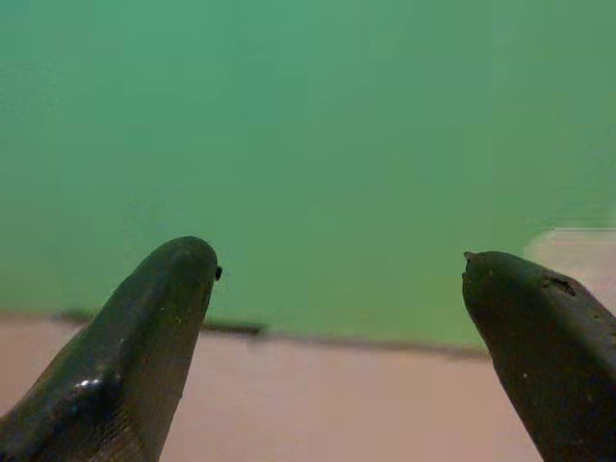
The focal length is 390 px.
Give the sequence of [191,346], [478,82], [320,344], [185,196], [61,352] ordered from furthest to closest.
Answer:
1. [320,344]
2. [185,196]
3. [478,82]
4. [191,346]
5. [61,352]

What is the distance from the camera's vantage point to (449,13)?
0.188 meters

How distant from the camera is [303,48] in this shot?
207 millimetres

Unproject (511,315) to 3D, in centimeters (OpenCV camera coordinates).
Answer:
(4.2, 1.8, 8.0)

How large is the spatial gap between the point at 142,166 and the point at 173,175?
0.87 inches

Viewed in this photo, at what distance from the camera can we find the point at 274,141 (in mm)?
235

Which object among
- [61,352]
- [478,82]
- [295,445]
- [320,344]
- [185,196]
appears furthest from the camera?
[295,445]

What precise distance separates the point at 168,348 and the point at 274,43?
183 mm

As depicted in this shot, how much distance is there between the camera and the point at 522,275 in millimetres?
79

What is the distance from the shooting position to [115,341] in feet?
0.195

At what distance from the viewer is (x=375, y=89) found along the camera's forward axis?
21.1cm

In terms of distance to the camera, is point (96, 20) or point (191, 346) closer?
point (191, 346)

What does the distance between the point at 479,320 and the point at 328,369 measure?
0.253 meters

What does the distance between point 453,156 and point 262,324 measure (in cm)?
19.2

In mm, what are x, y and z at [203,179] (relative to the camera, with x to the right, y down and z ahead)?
(-68, -31, 257)

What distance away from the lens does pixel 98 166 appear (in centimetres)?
26.8

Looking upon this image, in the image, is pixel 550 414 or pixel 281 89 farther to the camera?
pixel 281 89

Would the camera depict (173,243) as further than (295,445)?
No

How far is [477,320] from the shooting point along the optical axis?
3.72 inches

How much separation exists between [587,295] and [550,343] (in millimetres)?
13

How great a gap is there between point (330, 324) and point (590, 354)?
0.249m

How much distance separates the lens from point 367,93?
21.3 centimetres

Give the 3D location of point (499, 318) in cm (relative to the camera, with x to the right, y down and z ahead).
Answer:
(4.2, 2.0, 8.5)
